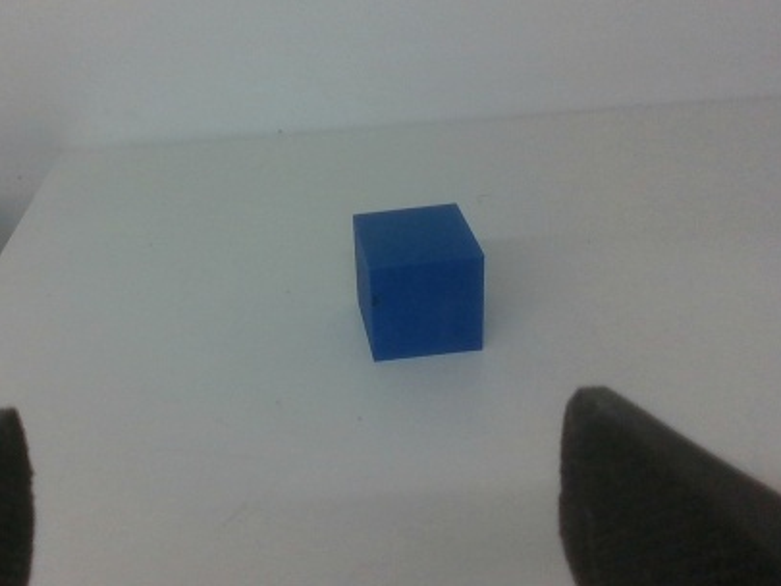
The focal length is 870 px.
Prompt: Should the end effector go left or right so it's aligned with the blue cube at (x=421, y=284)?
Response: Confirmed: right.

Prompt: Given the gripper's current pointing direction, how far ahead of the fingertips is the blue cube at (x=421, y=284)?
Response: The blue cube at (x=421, y=284): 24.3 cm.

